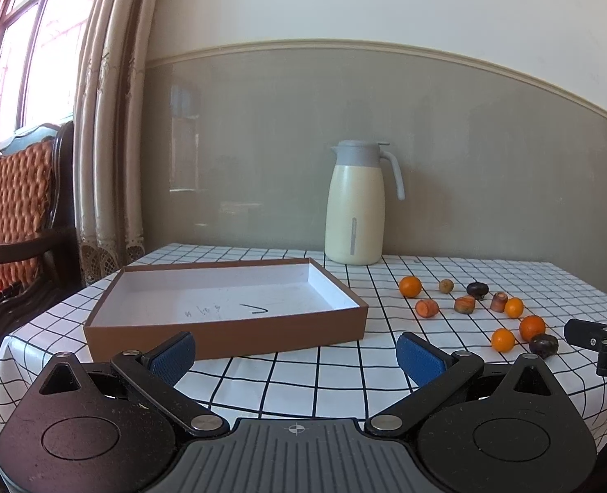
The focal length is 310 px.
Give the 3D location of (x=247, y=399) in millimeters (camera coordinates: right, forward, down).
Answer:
(-52, 257, 142)

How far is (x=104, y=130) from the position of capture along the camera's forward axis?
64.5 centimetres

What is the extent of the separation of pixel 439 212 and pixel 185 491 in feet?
2.750

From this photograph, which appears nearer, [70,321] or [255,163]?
[70,321]

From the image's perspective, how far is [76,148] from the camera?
2.153 feet

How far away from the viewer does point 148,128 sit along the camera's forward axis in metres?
0.785

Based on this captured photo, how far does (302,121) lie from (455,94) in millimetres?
437

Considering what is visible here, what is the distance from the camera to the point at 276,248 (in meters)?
0.824

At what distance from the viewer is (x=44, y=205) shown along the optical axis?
0.675 meters

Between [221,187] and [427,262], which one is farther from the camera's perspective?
[221,187]

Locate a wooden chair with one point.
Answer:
(6, 223)

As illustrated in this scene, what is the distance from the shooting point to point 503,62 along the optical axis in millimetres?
660

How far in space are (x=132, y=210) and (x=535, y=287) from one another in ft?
3.417

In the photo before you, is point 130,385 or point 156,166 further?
point 156,166

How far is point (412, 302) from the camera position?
1.614ft

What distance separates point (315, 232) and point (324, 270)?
31.2 cm

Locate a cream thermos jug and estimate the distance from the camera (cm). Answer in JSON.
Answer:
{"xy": [355, 219], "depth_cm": 65.4}

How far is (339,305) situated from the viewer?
0.435 metres

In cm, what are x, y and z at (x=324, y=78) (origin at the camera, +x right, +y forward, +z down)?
(5.8, 72.3, -44.4)
